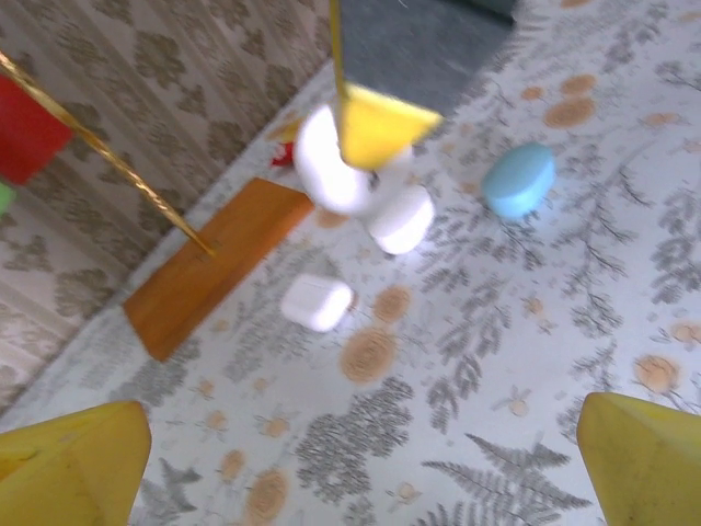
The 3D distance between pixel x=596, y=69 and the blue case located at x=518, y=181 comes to 17.3cm.
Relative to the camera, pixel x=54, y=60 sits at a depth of 47.1cm.
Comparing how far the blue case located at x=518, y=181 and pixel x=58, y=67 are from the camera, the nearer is the blue case located at x=518, y=181.
